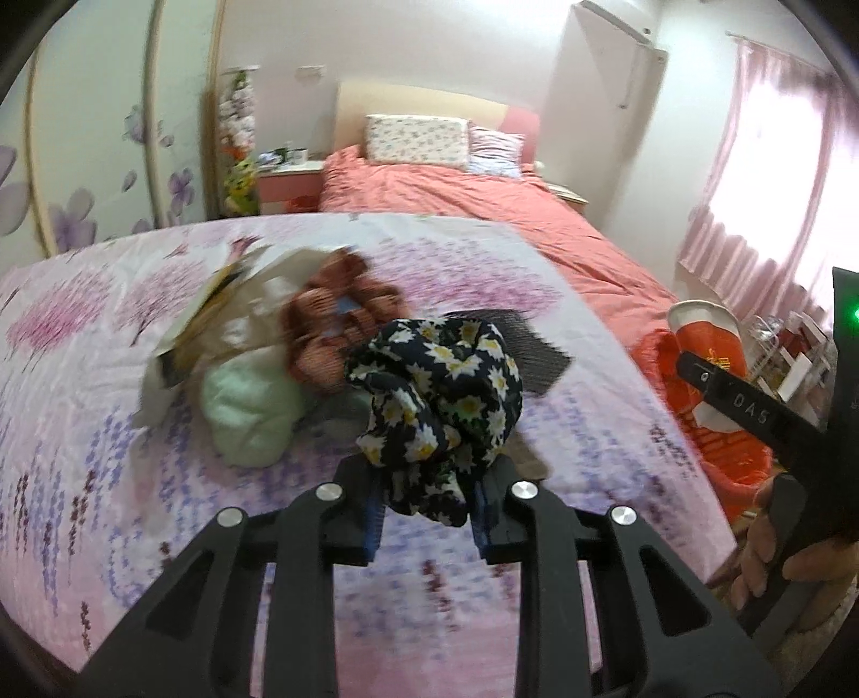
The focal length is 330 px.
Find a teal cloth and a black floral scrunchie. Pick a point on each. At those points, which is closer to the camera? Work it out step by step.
Teal cloth: pixel (252, 406), depth ~ 17.6 cm
Black floral scrunchie: pixel (443, 384), depth ~ 8.7 cm
Compare the depths: 8.7 < 17.6
Closer: black floral scrunchie
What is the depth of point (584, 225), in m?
1.606
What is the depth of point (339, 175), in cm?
146.4
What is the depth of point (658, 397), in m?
0.295
